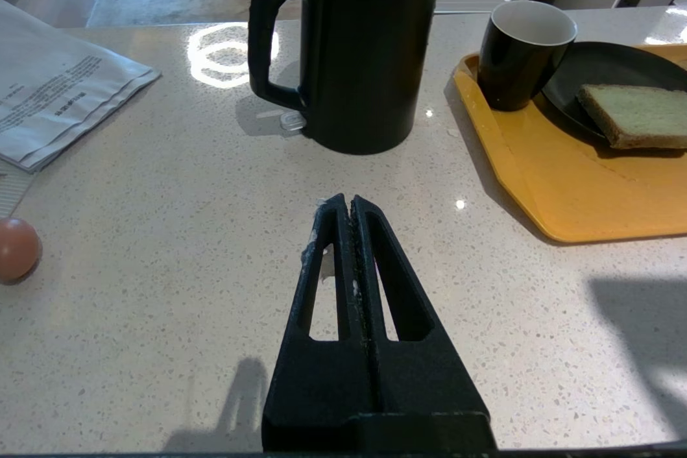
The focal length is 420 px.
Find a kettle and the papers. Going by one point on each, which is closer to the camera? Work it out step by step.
Kettle: pixel (361, 62), depth ~ 38.0 cm
Papers: pixel (17, 87), depth ~ 52.7 cm
Comparison: 38.0 < 52.7
Closer: kettle
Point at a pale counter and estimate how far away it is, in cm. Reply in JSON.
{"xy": [154, 263], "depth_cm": 38.9}
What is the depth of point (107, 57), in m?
0.558
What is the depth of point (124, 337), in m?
0.349
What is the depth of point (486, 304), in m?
0.363
